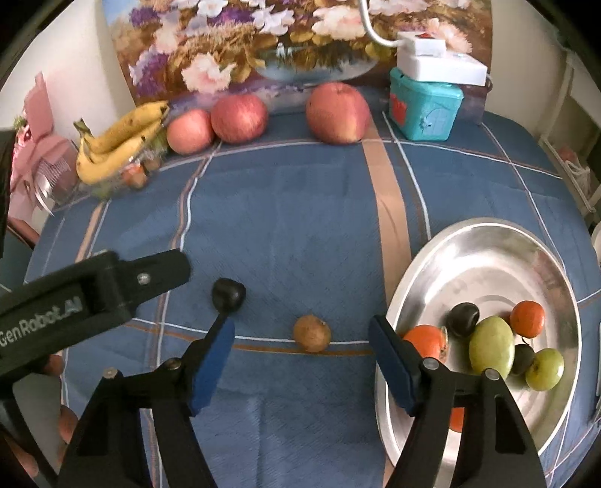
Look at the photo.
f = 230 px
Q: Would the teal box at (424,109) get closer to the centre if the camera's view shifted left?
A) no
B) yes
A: A)
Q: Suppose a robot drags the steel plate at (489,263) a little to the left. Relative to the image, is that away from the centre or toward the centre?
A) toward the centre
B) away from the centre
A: A)
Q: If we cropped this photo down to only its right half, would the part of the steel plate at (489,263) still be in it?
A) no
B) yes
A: B)
